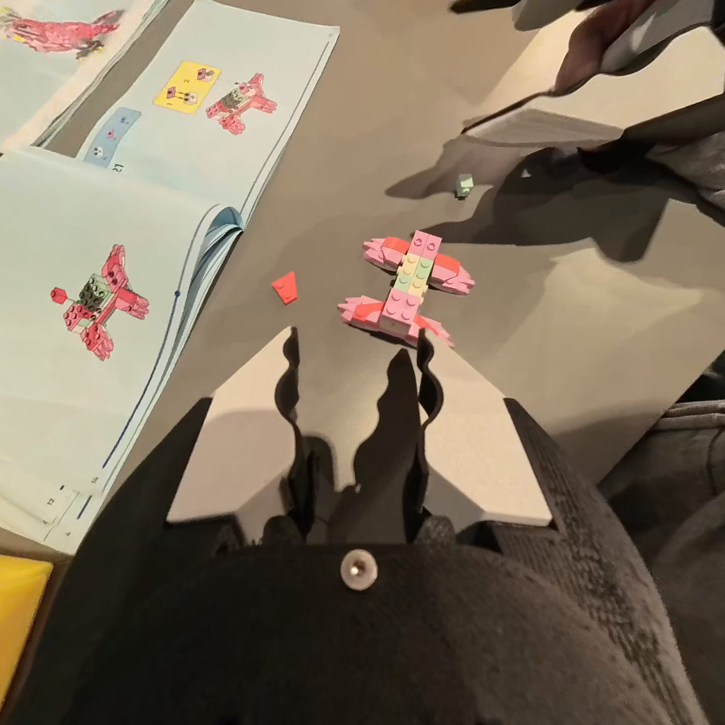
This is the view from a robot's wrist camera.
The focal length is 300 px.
<question>Along the viewing direction, how far away is the point at (290, 32)? A rough figure will do.</question>
<answer>That's 24 cm.</answer>
<question>Along the viewing direction, how far away is the point at (711, 551)? A rough figure will do.</question>
<answer>That's 12 cm.</answer>
<question>Along the viewing direction, how far away is the point at (124, 415)? A rough figure will do.</question>
<answer>That's 16 cm.</answer>
<question>Along the viewing direction, how far away is the point at (271, 430)? A rough figure will do.</question>
<answer>That's 8 cm.</answer>
<question>Along the viewing direction, how far away is the point at (611, 350)? A rough figure will do.</question>
<answer>That's 18 cm.</answer>
